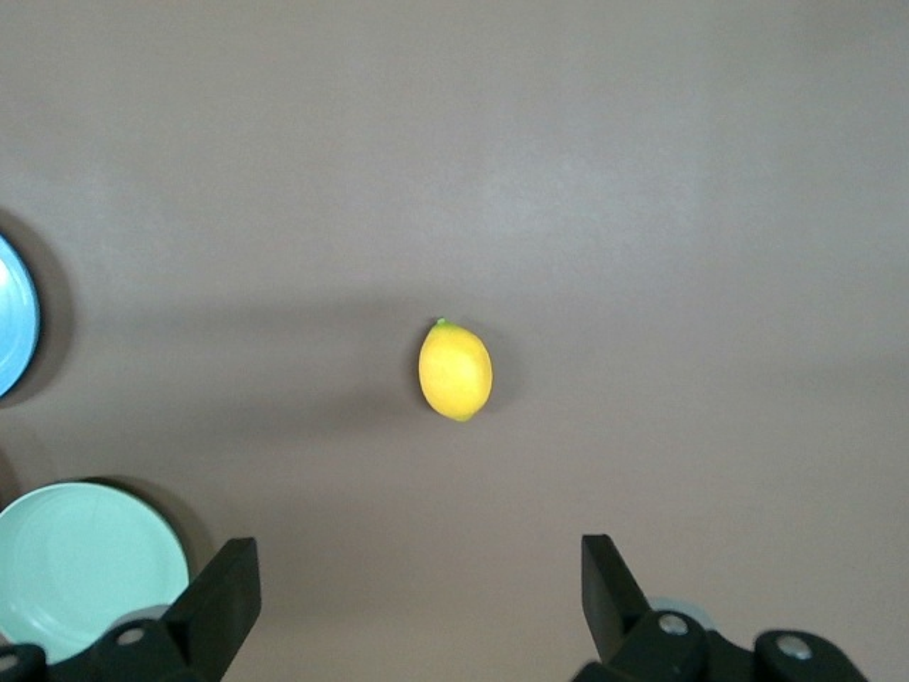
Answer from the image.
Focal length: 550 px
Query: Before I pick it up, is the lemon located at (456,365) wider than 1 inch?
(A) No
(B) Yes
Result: B
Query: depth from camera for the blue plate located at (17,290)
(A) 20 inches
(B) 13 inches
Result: A
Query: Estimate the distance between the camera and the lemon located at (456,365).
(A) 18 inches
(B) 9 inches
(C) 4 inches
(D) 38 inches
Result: A
